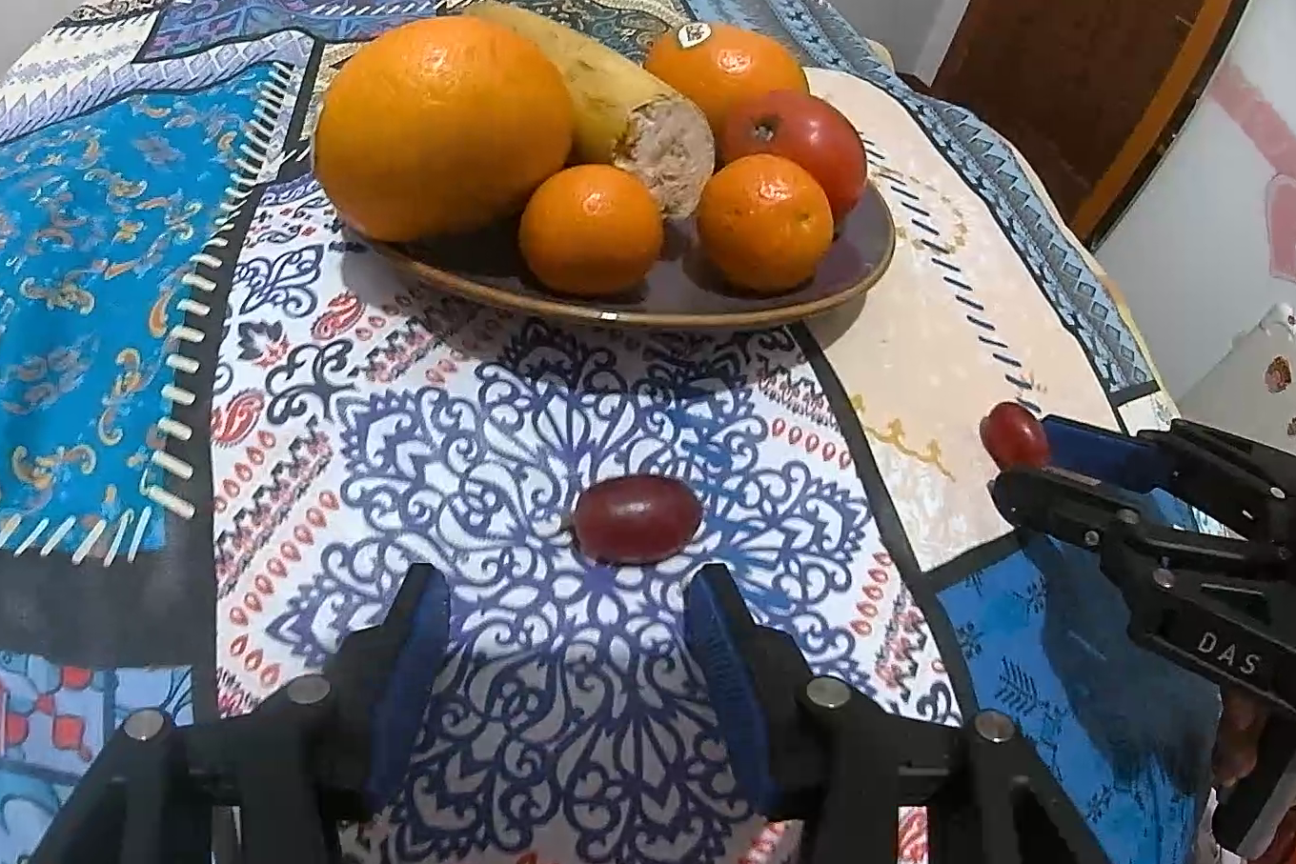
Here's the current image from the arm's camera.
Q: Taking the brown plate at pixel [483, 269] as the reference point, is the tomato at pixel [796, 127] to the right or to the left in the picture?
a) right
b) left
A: a
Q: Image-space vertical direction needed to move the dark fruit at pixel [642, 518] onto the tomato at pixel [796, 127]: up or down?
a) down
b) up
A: b
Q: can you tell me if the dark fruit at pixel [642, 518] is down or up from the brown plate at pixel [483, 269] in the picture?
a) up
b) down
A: b
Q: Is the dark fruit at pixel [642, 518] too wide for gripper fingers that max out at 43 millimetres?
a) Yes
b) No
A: b
